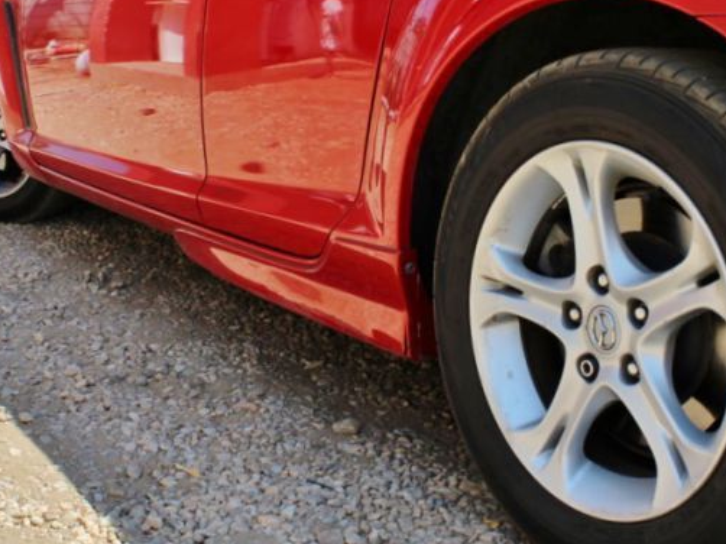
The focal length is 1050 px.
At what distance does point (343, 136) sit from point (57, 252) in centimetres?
204

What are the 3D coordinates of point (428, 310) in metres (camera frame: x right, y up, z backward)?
(0.14, -0.08, -2.17)

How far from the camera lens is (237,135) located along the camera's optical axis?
255cm

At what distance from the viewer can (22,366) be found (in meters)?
2.94

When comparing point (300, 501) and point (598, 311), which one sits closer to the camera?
point (598, 311)

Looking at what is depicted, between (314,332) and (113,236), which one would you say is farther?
(113,236)

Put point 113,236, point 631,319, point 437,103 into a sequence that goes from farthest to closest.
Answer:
point 113,236 > point 437,103 > point 631,319

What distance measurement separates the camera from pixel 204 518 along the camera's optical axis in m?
2.18

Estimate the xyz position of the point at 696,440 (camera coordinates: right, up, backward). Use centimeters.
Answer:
(51, -26, -162)

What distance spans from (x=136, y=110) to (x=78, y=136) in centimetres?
49

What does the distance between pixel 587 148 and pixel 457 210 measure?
319mm

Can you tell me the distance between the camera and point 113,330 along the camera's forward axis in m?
3.18

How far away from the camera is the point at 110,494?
2280 millimetres

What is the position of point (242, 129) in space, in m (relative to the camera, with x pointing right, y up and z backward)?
(-0.29, 0.34, -2.53)

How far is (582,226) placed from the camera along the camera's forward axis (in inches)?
68.9

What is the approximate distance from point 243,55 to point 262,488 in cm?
98

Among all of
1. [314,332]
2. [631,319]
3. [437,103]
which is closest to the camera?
[631,319]

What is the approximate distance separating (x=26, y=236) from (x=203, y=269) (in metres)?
0.88

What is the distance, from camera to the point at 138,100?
9.79 feet

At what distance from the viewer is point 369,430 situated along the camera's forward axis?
2.54 metres

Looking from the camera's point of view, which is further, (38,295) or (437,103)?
(38,295)

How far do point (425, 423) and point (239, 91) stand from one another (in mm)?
914

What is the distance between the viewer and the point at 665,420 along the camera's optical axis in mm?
1649
